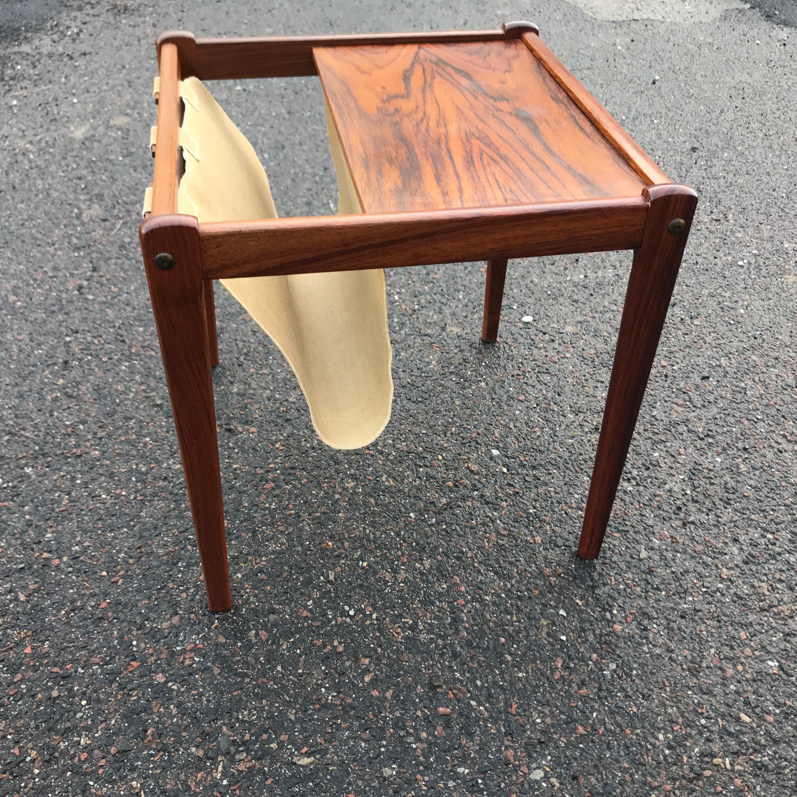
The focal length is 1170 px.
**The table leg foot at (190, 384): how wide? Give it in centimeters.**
Somewhere near 4 cm.

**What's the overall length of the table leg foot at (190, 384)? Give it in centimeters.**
Around 41 cm, longest side.

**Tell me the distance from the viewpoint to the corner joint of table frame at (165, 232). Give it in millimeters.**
1098 mm.

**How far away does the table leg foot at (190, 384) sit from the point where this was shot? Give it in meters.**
Depth: 1.20 m.

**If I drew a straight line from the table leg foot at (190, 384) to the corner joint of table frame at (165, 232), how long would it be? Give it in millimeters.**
My estimate is 174 mm.

